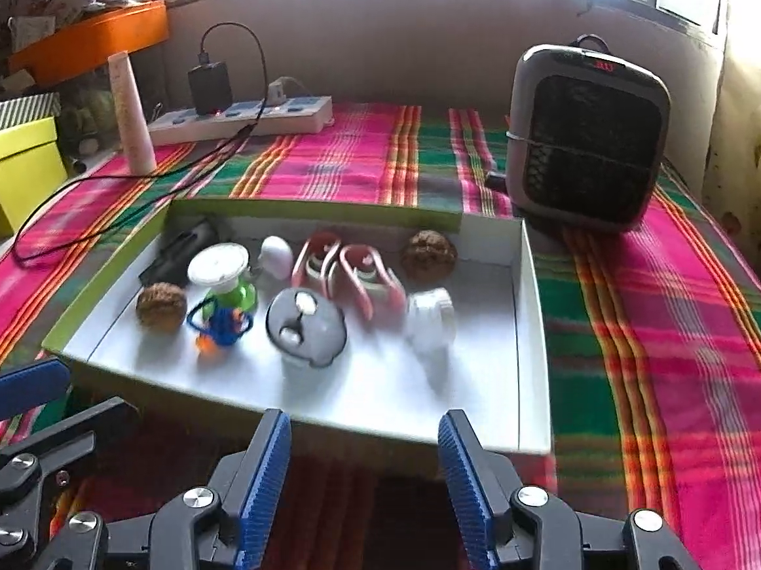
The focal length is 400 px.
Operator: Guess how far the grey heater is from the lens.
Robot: About 22.0 cm
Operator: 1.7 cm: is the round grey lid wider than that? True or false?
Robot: True
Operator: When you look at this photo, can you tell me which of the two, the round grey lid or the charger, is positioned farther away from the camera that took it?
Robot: The charger
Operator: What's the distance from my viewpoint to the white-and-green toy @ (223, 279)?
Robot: About 19.7 cm
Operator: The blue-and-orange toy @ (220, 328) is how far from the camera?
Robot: About 19.5 cm
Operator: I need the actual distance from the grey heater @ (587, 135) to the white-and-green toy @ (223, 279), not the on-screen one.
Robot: About 24.7 cm
